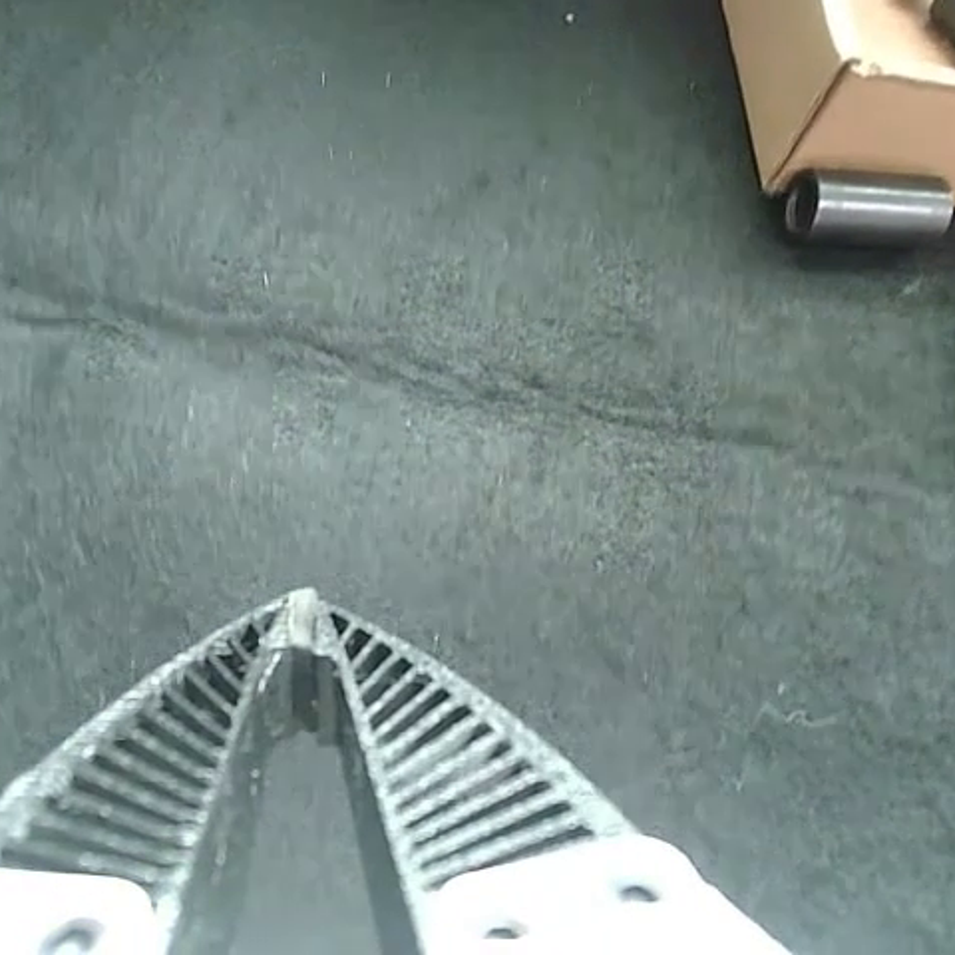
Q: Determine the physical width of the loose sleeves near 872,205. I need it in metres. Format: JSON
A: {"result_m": 0.016}
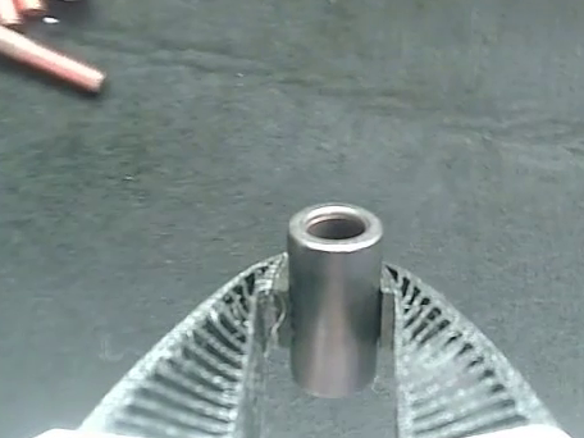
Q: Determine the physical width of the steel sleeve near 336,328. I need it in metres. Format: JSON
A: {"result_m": 0.019}
